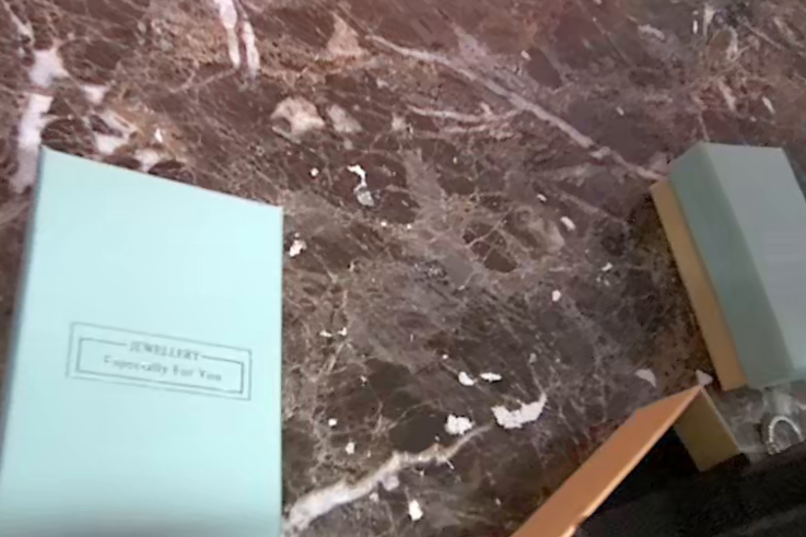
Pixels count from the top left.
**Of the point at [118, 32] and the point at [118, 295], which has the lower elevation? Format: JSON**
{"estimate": "point at [118, 32]"}

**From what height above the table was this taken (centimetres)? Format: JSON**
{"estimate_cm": 16.2}

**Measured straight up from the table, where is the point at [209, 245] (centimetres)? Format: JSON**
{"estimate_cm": 2.8}

